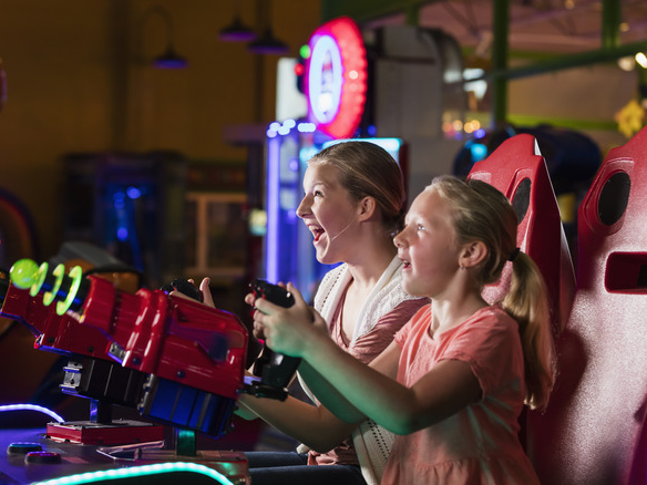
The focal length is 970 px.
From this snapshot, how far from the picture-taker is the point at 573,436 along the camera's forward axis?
1667mm

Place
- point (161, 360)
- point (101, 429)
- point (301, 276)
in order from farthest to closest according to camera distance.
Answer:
point (301, 276)
point (101, 429)
point (161, 360)

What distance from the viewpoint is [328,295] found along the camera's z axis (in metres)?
1.99

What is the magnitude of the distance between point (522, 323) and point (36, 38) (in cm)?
1167

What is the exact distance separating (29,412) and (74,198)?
396 inches

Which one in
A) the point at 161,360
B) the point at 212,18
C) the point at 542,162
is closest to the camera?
the point at 161,360

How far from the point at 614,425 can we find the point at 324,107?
4028 mm

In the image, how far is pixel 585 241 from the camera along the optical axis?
1.74m

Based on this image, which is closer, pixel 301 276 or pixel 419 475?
pixel 419 475

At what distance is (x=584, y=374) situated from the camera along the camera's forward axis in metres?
1.66

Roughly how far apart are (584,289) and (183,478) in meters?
0.83

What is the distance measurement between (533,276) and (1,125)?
37.4 feet

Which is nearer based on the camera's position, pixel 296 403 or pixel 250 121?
pixel 296 403

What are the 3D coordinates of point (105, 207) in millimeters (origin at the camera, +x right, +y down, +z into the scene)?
(-2488, -399, 11136)

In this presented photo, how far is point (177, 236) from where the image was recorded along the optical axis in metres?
11.5

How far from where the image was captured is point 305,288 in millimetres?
6395

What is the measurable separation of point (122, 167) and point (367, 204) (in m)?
9.63

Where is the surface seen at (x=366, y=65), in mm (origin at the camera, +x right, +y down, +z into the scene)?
(234, -970, 5343)

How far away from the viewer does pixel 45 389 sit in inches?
126

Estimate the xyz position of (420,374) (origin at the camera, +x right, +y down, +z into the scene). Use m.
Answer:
(0.14, 0.20, 1.43)

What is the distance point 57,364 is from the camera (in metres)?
3.16

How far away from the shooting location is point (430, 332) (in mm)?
1487

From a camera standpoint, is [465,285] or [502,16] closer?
[465,285]
